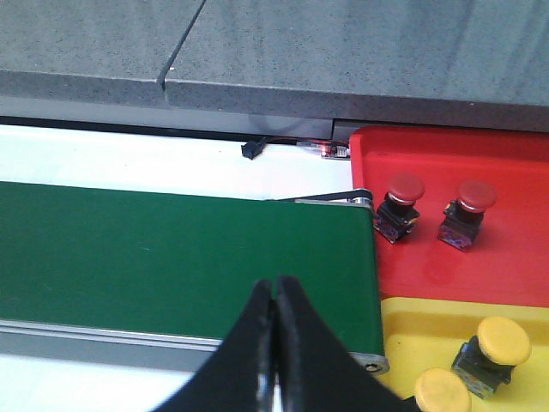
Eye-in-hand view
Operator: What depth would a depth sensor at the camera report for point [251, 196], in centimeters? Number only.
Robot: 52.8
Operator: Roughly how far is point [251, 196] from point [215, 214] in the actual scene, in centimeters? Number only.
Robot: 11.8
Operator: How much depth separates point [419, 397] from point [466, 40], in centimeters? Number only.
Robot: 31.4
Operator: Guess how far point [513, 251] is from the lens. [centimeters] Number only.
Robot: 46.5
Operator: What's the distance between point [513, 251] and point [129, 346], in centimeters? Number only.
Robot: 40.2
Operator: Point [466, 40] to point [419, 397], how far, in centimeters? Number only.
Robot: 50.9
